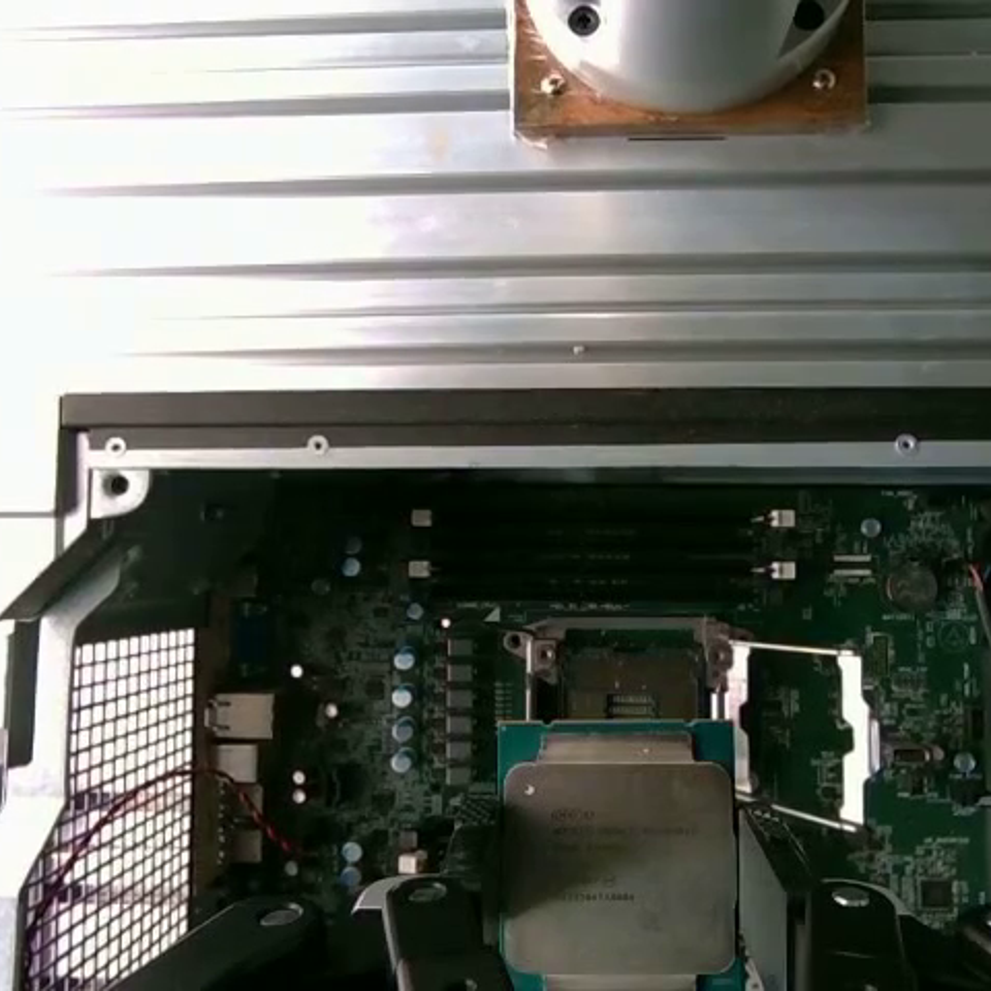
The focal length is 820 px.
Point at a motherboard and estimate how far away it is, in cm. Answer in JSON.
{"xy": [413, 618], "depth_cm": 33.9}
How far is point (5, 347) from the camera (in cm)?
38.2
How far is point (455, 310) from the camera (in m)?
0.372
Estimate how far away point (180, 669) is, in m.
0.296
